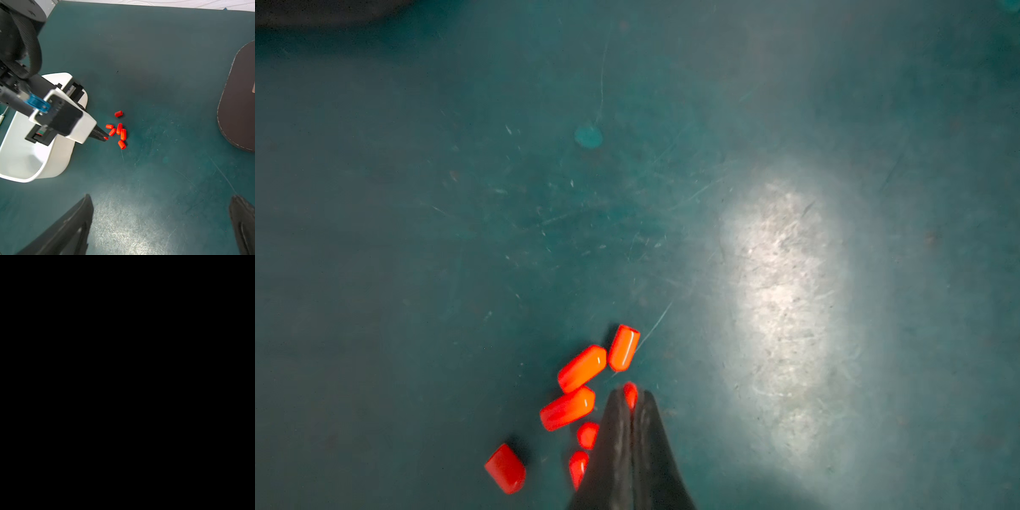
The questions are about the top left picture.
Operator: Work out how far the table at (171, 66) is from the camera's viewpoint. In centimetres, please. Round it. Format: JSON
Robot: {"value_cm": 35}
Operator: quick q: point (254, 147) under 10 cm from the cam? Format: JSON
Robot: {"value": false}
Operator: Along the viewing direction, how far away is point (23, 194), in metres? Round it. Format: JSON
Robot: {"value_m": 0.43}
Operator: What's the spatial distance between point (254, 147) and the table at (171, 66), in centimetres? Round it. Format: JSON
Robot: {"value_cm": 25}
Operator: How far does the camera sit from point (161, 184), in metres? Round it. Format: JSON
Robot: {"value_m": 0.27}
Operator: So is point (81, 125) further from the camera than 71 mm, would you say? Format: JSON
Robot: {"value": true}
